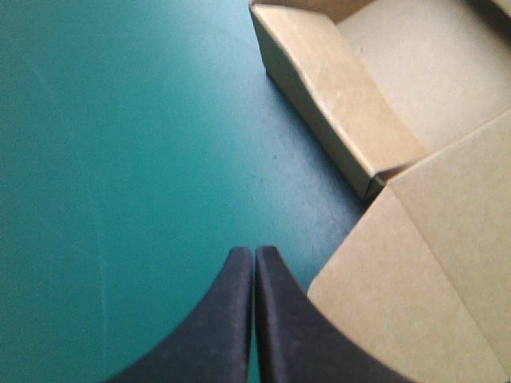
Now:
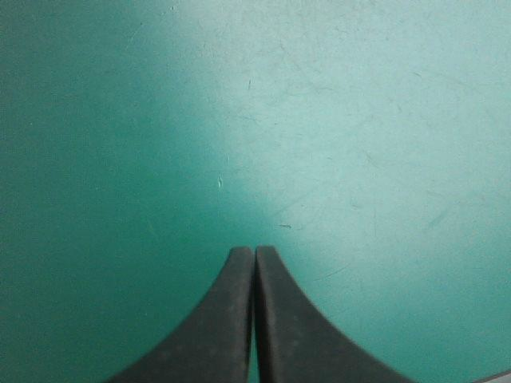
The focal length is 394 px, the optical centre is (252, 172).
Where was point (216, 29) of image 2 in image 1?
[278, 217]
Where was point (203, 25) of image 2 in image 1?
[268, 216]
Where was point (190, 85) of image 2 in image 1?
hidden
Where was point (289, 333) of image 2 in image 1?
on the gripper
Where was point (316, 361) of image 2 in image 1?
on the gripper
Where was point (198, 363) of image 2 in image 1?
on the gripper
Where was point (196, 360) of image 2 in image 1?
on the gripper
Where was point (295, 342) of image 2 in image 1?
on the gripper
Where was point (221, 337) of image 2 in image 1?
on the gripper
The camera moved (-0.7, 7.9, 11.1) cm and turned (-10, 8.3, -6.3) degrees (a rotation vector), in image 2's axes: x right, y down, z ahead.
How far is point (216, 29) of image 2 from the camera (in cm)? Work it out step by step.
Match in image 1: (278, 217)
Lens distortion: small
Without the rotation = (278, 217) rotated by (10, -8.3, 6.3) degrees = (220, 147)
Disparity in y = 147 − 29 = 118 px
Pixels from centre = 147 − 172 = -25 px
Depth = (focal length × move down − pixels from centre × move ahead) ÷ disparity = (394 × 7.9 − (-25) × 11.1) ÷ 118 = (3112.6 − (-277.5)) ÷ 118 = 3390.1 ÷ 118 = 28.7 cm
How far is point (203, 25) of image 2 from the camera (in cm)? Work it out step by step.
Match in image 1: (268, 216)
Lens distortion: small
Without the rotation = (268, 216) rotated by (10, -8.3, 6.3) degrees = (210, 145)
Disparity in y = 145 − 25 = 120 px
Pixels from centre = 145 − 172 = -27 px
Depth = (focal length × move down − pixels from centre × move ahead) ÷ disparity = (394 × 7.9 − (-27) × 11.1) ÷ 120 = (3112.6 − (-299.7)) ÷ 120 = 3412.3 ÷ 120 = 28.4 cm
